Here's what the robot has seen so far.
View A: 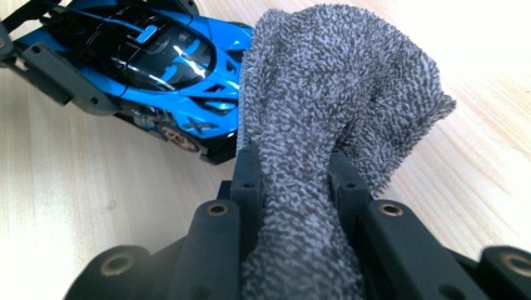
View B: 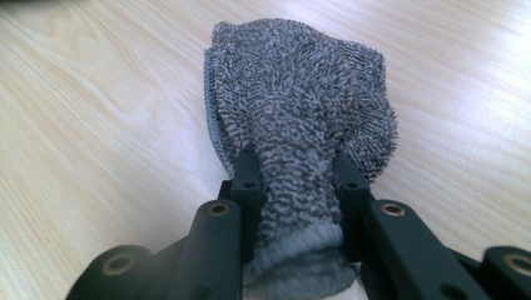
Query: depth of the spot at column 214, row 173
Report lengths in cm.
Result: 15.5 centimetres
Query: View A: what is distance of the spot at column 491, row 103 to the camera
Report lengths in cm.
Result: 20.1 centimetres
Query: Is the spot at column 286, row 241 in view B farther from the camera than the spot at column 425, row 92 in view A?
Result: no
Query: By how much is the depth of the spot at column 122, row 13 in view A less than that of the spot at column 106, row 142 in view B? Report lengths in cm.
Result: 3.2 centimetres
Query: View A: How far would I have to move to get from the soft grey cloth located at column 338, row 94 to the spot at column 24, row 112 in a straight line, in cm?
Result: 23.0 centimetres
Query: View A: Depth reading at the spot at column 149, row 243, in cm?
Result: 15.4 centimetres
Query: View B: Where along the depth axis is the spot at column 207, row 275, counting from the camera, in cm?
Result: 5.0 centimetres
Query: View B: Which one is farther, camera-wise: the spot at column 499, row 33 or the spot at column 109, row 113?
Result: the spot at column 499, row 33
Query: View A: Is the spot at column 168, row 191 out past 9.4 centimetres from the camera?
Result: yes
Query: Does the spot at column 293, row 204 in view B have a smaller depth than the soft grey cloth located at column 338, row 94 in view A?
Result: yes
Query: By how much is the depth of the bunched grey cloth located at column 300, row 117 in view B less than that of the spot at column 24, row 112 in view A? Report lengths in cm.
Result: 10.9 centimetres
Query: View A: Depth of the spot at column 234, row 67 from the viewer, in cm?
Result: 10.6 centimetres
